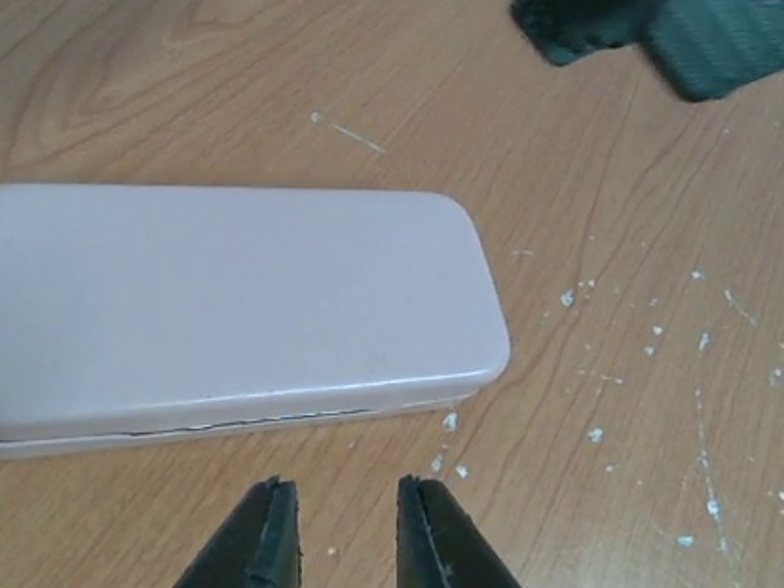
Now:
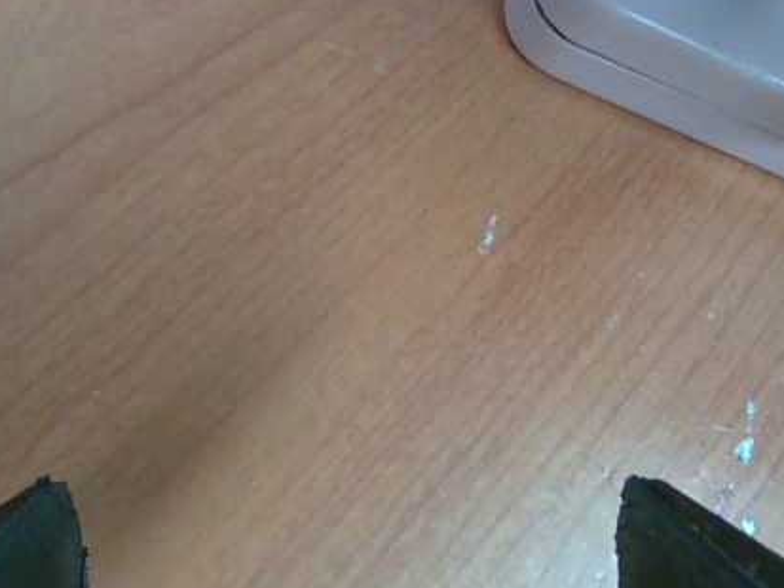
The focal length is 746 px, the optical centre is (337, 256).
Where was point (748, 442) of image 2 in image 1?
[453, 415]
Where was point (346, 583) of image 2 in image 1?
[166, 536]
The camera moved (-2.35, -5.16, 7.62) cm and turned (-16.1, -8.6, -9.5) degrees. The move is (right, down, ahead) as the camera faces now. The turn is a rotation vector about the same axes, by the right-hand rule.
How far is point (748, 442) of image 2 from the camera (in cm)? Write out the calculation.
Same point in image 1: (453, 415)
Lens distortion: small
With the camera's turn undone = (453, 415) rotated by (16.1, 8.6, 9.5) degrees = (556, 232)
Disparity in y = 232 − 442 = -210 px
Pixels from centre = 232 − 256 = -24 px
Depth = (focal length × move down − pixels from centre × move ahead) / disparity = (746 × (-5.16) − (-24) × 7.62) / (-210) = (-3849.36 − (-182.88)) / (-210) = -3666.48 / (-210) = 17.5 cm
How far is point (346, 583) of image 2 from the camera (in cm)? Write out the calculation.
Same point in image 1: (166, 536)
Lens distortion: small
With the camera's turn undone = (166, 536) rotated by (16.1, 8.6, 9.5) degrees = (264, 291)
Disparity in y = 291 − 583 = -292 px
Pixels from centre = 291 − 256 = 35 px
Depth = (focal length × move down − pixels from centre × move ahead) / disparity = (746 × (-5.16) − 35 × 7.62) / (-292) = (-3849.36 − 266.7) / (-292) = -4116.06 / (-292) = 14.1 cm
